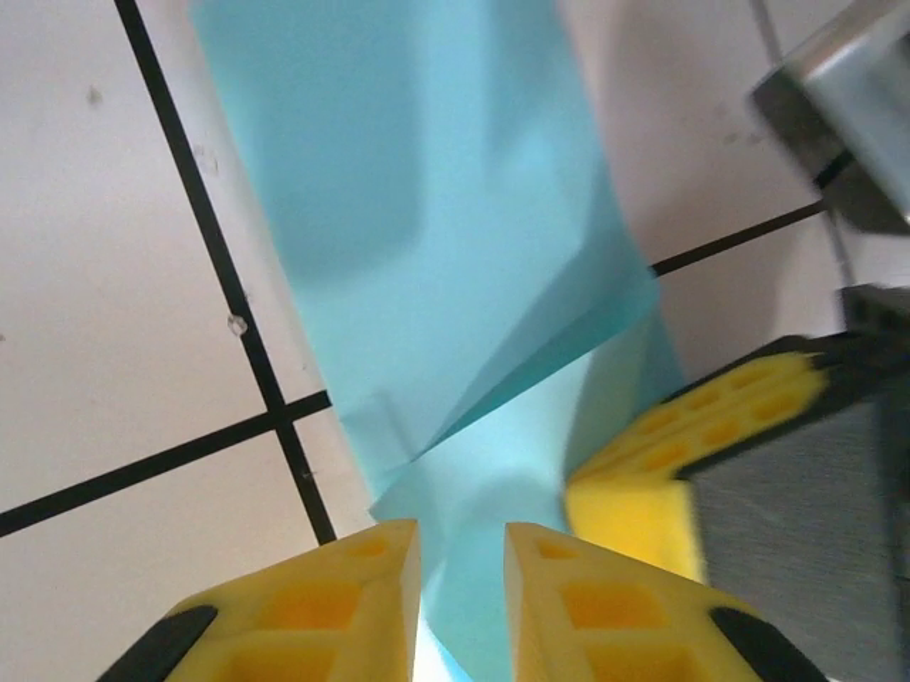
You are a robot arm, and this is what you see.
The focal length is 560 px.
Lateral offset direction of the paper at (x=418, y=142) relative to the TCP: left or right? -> It's left for the paper at (x=418, y=142).
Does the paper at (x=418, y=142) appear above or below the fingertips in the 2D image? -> The paper at (x=418, y=142) appears above the fingertips in the 2D image.
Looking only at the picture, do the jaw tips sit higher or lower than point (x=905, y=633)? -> In the picture, the jaw tips appear higher than point (x=905, y=633).
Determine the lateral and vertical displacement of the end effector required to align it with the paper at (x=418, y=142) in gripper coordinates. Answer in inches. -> You'd move 0.4 inches left and 2.2 inches up.
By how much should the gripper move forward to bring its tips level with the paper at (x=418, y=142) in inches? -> 3.0 inches forward.
